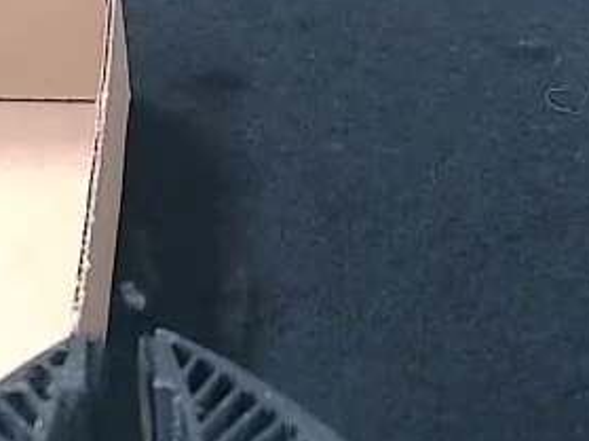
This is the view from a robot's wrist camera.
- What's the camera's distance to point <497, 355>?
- 224 mm
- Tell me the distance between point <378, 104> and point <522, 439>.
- 96 mm
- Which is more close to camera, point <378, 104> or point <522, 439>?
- Point <522, 439>
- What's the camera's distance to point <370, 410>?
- 216 mm
